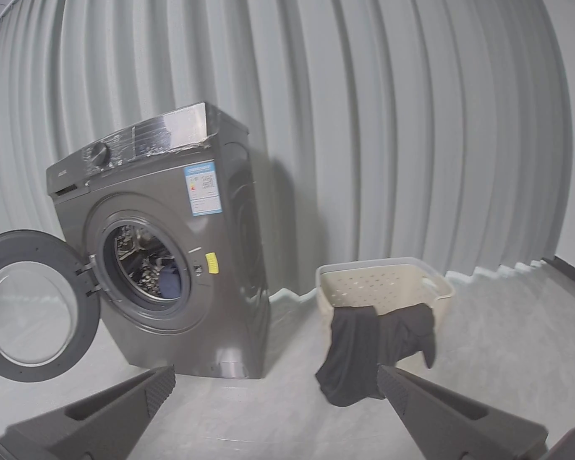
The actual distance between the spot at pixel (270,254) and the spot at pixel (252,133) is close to 572 mm.
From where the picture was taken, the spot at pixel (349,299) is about 764 mm away.
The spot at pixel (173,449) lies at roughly 393 mm from the camera.
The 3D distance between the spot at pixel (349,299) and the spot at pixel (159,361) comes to 760 mm.
